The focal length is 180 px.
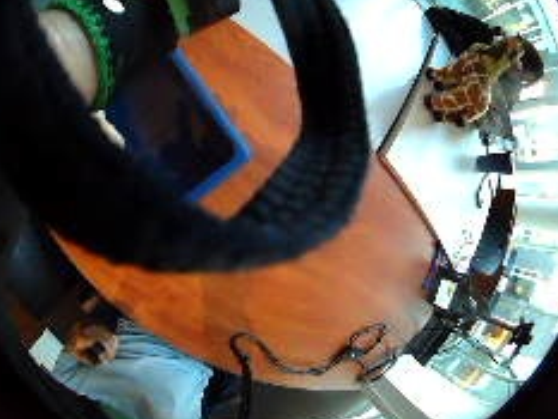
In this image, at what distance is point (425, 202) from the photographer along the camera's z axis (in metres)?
0.40

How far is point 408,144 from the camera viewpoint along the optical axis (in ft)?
1.19

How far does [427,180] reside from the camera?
15.31 inches

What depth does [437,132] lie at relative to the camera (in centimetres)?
38.1

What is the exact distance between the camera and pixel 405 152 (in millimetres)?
362
